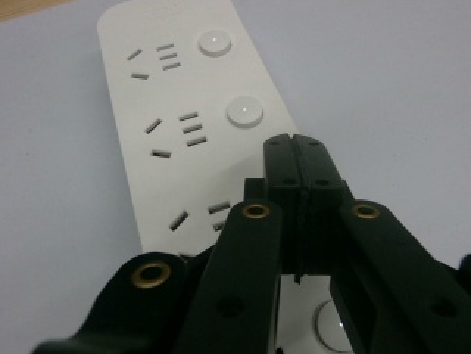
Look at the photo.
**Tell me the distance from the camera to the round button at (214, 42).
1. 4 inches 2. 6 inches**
2.

